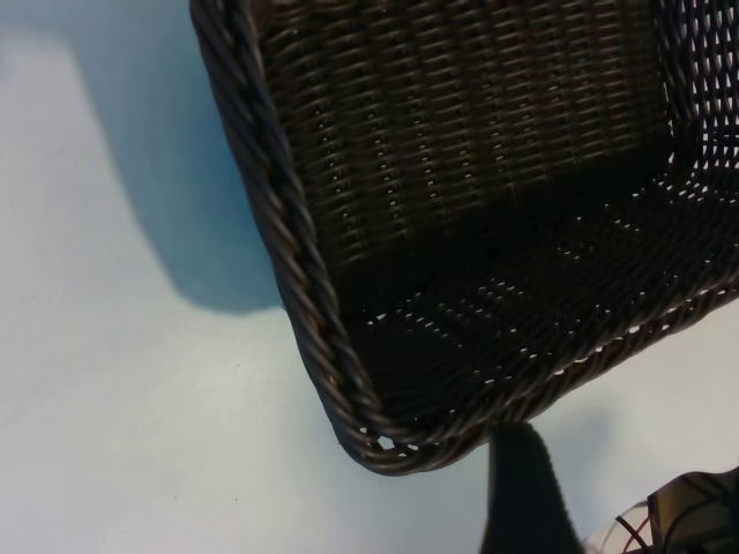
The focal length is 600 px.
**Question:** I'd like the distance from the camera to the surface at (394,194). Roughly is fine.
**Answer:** The depth of the surface at (394,194) is 25 centimetres.

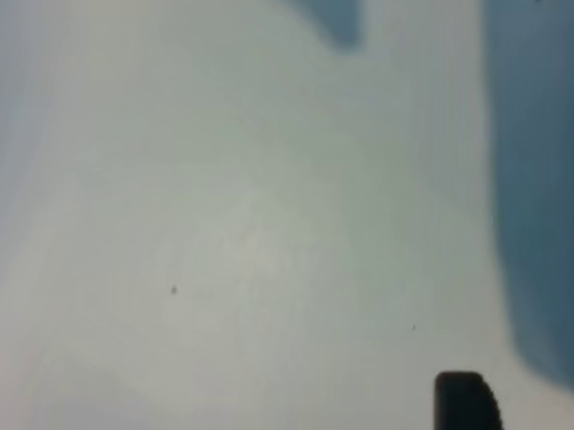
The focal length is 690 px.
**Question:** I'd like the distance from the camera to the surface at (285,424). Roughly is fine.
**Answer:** The depth of the surface at (285,424) is 21 centimetres.

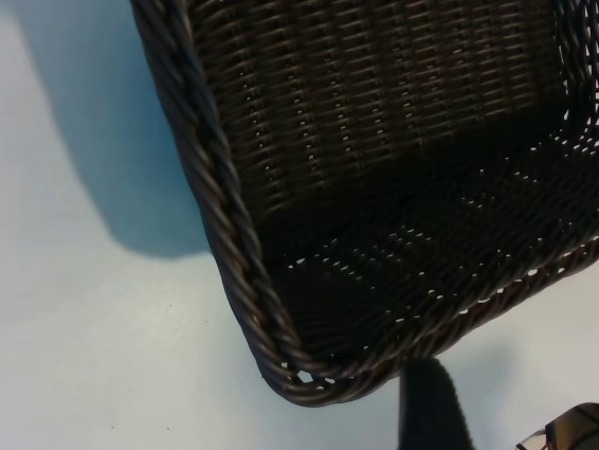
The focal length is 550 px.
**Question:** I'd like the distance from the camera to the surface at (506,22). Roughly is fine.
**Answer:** The depth of the surface at (506,22) is 28 centimetres.

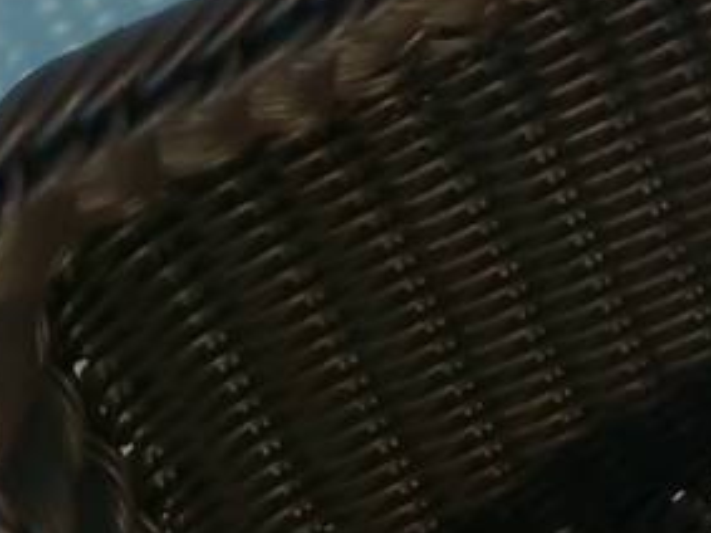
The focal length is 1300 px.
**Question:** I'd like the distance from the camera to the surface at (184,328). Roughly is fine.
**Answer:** The depth of the surface at (184,328) is 25 centimetres.

